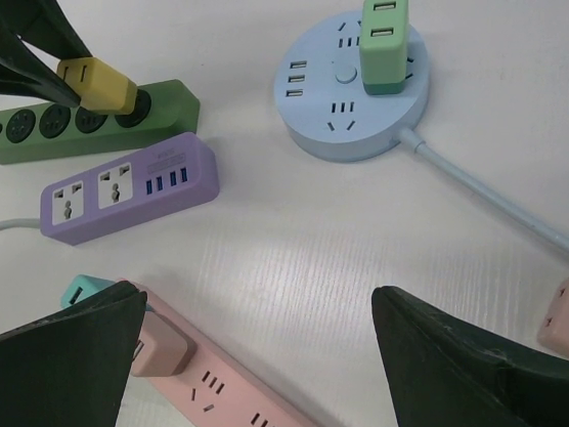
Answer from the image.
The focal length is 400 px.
### If the purple power strip located at column 167, row 178 were dragged vertically to the bottom of the photo, would the bottom-right quarter contain it?
no

### After the wrist spins the camera 360 degrees about its viewing axis, where does the round socket located at column 22, row 123 appear, right or left?
left

### If the camera image were flipped horizontally, on which side of the green power strip located at column 42, row 132 would the purple power strip located at column 167, row 178 appear, right or left?
left

### To push the plug located at column 107, row 92 off the nearer of the photo's left and right edges, which side of it do I poke, right or left?
right

